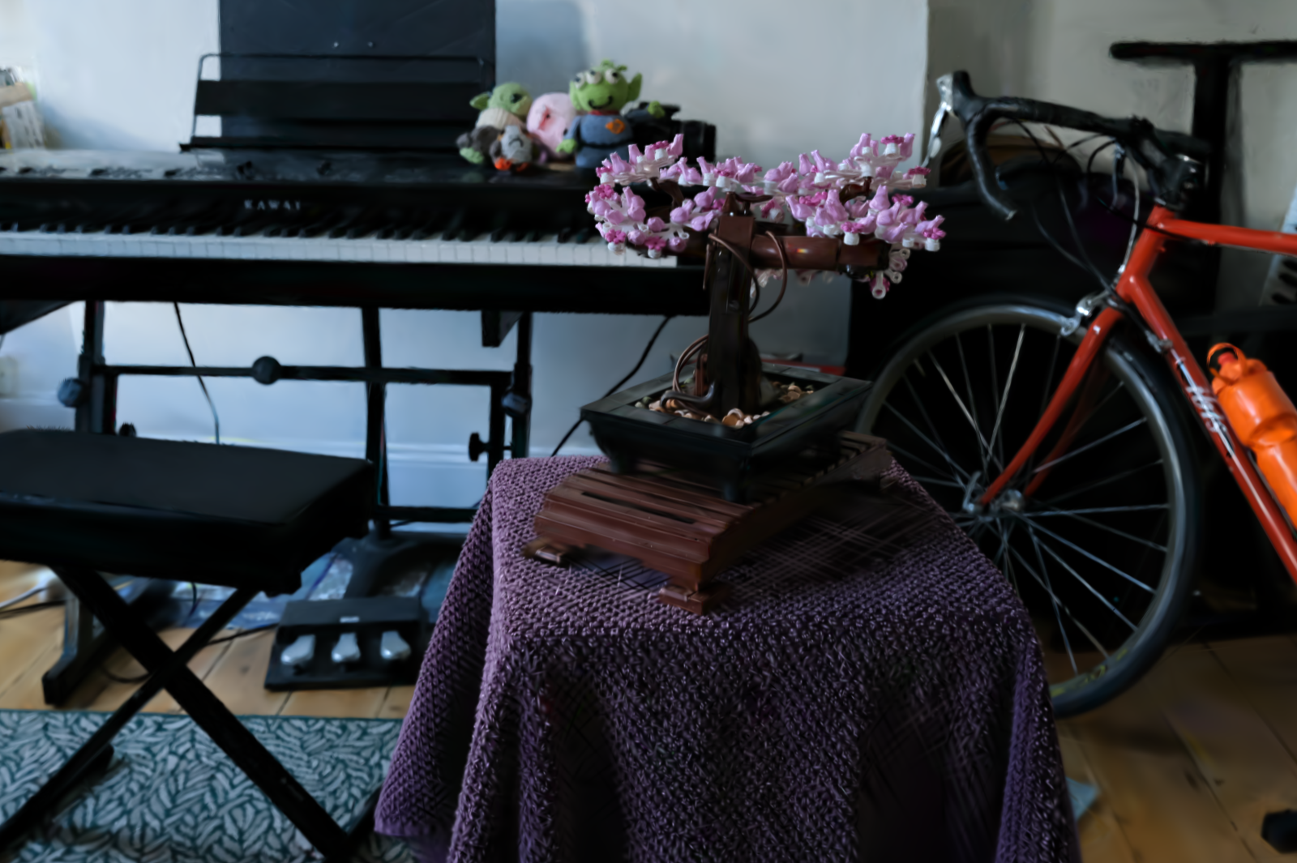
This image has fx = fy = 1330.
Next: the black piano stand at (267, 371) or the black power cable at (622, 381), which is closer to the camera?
black piano stand
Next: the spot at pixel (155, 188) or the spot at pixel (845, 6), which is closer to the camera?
spot at pixel (155, 188)
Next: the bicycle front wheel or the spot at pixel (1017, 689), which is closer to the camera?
spot at pixel (1017, 689)
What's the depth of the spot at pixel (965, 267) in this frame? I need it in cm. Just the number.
207
